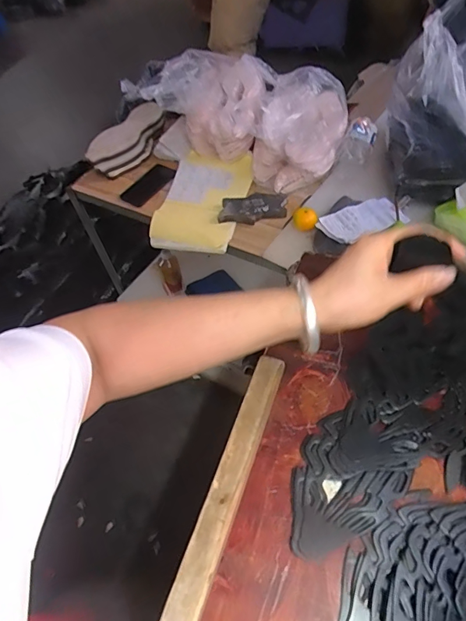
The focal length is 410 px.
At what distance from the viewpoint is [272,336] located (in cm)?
35.3

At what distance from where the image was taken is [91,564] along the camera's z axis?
115.8cm

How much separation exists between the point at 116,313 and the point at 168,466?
3.565ft

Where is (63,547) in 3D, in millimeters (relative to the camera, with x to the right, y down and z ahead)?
(-488, 683, 1176)

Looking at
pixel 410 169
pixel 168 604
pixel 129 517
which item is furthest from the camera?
pixel 129 517

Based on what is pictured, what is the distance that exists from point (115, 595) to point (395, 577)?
1.022m

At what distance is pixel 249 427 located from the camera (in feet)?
1.544

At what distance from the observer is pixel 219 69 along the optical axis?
116.1cm

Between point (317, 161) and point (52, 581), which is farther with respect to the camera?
point (52, 581)

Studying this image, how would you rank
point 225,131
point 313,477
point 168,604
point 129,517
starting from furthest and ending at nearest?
1. point 129,517
2. point 225,131
3. point 313,477
4. point 168,604

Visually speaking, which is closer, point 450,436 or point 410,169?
point 450,436

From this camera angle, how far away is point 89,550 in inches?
46.33

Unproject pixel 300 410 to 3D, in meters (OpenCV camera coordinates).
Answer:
(0.084, 0.124, 0.502)

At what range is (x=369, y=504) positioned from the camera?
430 mm

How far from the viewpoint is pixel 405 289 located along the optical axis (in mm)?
324

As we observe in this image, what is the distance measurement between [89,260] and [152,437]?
26.02 inches

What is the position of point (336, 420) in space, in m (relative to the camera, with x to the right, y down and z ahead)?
(0.123, 0.130, 0.485)

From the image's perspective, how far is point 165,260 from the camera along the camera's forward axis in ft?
4.212

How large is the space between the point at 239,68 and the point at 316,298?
100.5 centimetres

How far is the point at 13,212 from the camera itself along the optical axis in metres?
1.619

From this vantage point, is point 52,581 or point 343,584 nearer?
point 343,584

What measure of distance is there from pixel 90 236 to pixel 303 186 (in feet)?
2.425

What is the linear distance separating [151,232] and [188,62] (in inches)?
20.82
